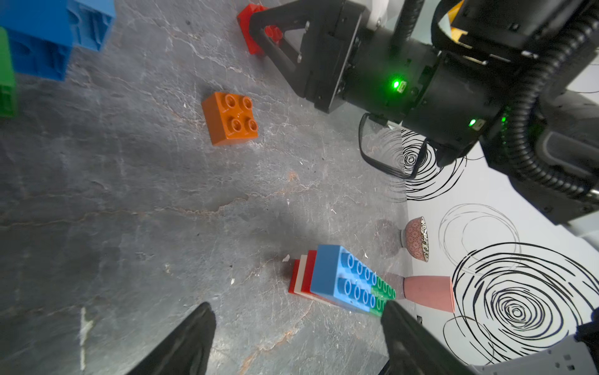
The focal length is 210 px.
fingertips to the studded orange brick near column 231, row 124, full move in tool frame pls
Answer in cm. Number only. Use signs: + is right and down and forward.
-5, -6, 9
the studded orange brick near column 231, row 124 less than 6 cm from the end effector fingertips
No.
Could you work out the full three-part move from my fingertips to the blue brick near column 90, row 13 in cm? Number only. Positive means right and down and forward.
-10, -11, 6
